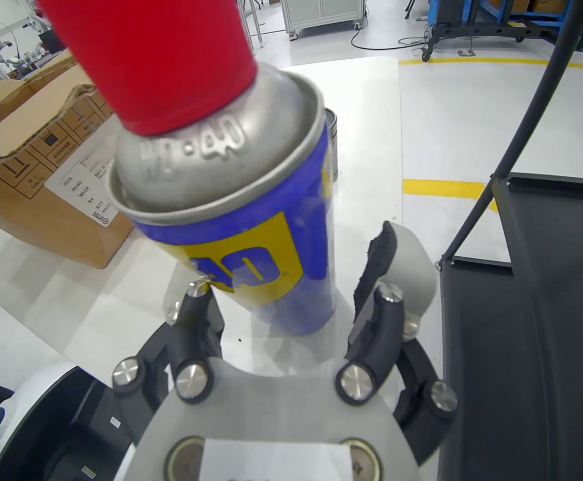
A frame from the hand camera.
**Question:** Estimate the distance between the camera and point (x=498, y=268).
**Answer:** Roughly 2 feet from the viewpoint.

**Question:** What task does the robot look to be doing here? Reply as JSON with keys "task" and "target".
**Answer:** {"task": "grasping or lining up to grasp an item on the table", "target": "blue and yellow can with a red cap"}

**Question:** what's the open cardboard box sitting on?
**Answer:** The cardboard box is on the white tabletop, to the left of the can.

**Question:** For this image, determine the depth of point (x=402, y=15).
**Answer:** Point (x=402, y=15) sits about 8 feet away.

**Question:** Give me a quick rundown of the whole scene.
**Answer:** A two-finger gripper is facing a blue and yellow can with a red cap on a white table, with a cardboard box off to the left. A black shelved rack or cart stands on the right. Behind the table is a light floor with yellow tape lines, a grey cabinet and some blue equipment.

